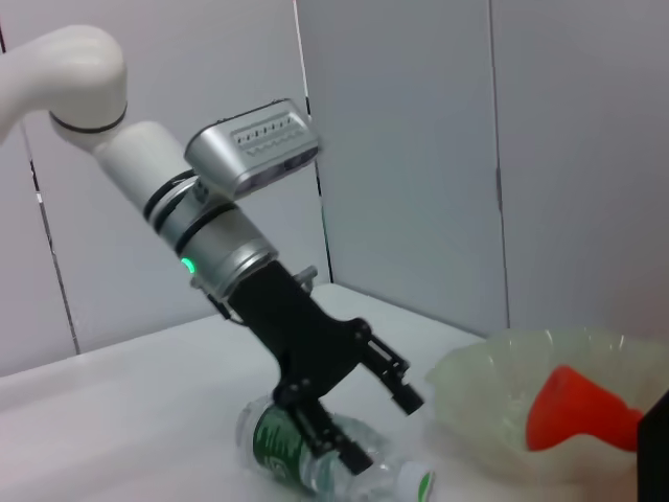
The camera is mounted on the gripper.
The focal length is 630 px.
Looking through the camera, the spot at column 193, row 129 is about 36 in away.
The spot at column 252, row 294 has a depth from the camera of 17 in.
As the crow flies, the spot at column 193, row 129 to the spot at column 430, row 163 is 14 in.
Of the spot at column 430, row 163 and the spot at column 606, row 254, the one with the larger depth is the spot at column 430, row 163.
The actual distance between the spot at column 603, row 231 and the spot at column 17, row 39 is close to 28 in.
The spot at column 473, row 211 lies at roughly 29 in from the camera.
